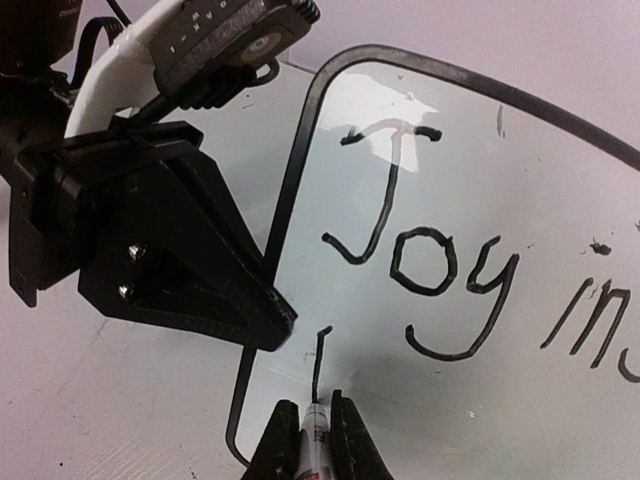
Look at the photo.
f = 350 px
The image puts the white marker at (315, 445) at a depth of 7 centimetres.
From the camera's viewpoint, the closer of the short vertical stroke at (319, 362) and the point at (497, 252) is the point at (497, 252).
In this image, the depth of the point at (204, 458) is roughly 19 centimetres.
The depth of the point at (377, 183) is 10 centimetres.
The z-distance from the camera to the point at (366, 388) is 12 centimetres.
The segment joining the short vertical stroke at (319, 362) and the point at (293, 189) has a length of 6 centimetres.
